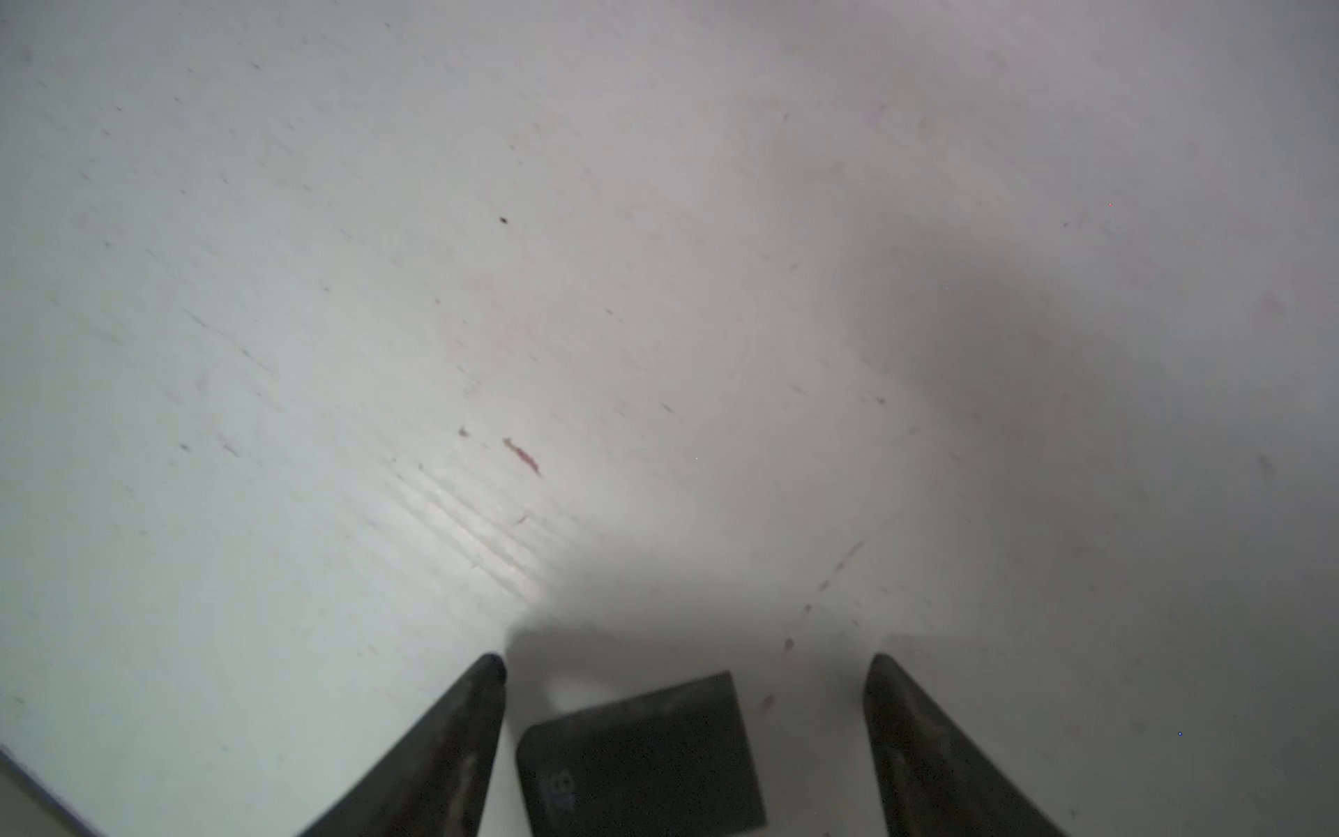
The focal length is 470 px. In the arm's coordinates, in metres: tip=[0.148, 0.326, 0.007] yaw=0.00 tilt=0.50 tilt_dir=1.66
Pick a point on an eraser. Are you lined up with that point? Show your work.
Eraser: pixel (643, 755)
Going straight down, the gripper lands at: (676, 683)
Error right in the picture ≈ -0.006 m
Error up in the picture ≈ -0.010 m
Picture right, in the arm's axes = (cos(yaw), sin(yaw)) = (cos(0.00), sin(0.00)) = (1.000, 0.000)
Picture up, in the arm's axes = (-sin(yaw), cos(yaw)) = (0.000, 1.000)
Move = error right × picture right + error up × picture up = -0.006 × (1.000, 0.000) + (-0.010) × (0.000, 1.000) = (-0.006, -0.010) m
New position = tip + move = (0.148, 0.326) + (-0.006, -0.010) = (0.142, 0.316) m
Length of the move = √((-0.006)² + (-0.010)²) = 0.012 m
Lined up (within 0.02 m)? 0.012 < 0.02, so yes
